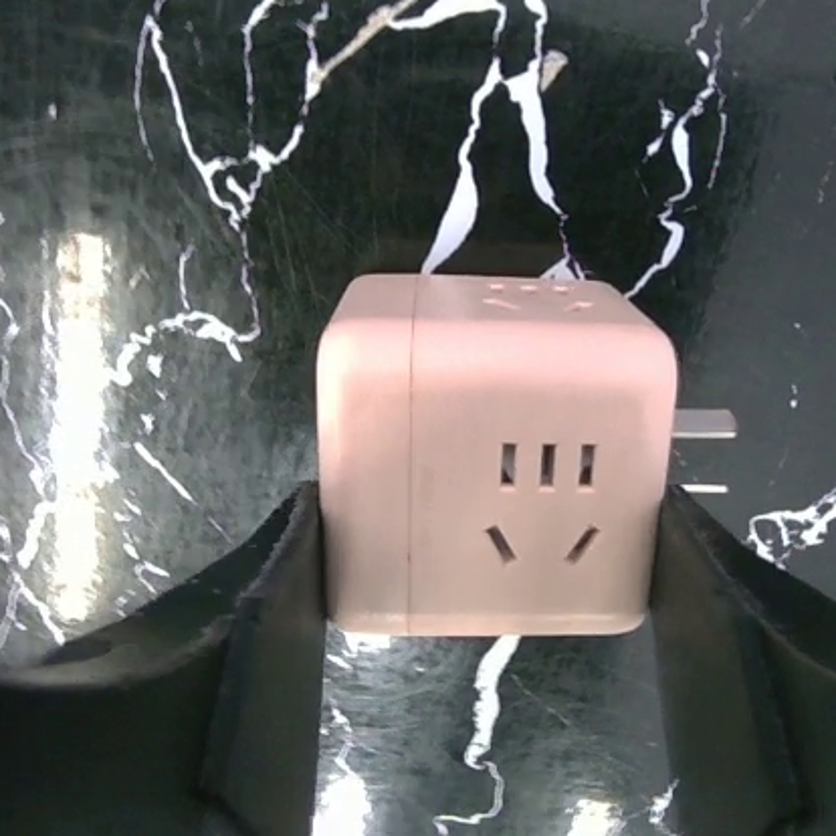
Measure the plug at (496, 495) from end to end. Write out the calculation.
Actual size ~ 6.4 cm
Opposite edges: (496, 277), (496, 635)
Size in the image = 635 - 277 = 358 px
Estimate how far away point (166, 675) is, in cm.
6.5
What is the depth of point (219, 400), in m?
0.18
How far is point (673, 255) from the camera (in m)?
0.18
